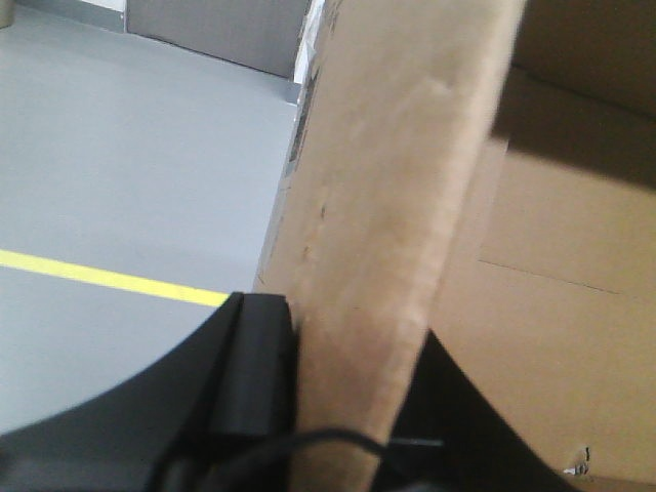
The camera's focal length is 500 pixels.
Depth of pixel x=412, y=320 from the viewer?
A: 35 mm
B: 67 mm
B: 67 mm

At what distance from the camera does pixel x=204, y=467 appear?
A: 24 mm
B: 68 mm
C: 34 mm
D: 48 mm
B: 68 mm

Where along the depth axis is pixel x=424, y=237, counting from the camera?
A: 69 mm
B: 40 mm
C: 14 mm
D: 23 mm
A: 69 mm

What is the Euclidean distance between pixel x=306, y=295 and pixel x=412, y=320?
A: 40 mm
B: 58 mm
C: 28 mm
D: 83 mm
A: 40 mm

Tell me how far into the scene pixel x=504, y=291 sits, measured from the camera.
A: 349 mm
B: 189 mm
A: 349 mm

how far away is pixel x=562, y=386 from the camera in this shot
A: 1592 mm
B: 748 mm
C: 352 mm
D: 165 mm
C: 352 mm

What is the distance between the camera and pixel x=306, y=295?
A: 105 mm
B: 53 mm
C: 208 mm
A: 105 mm

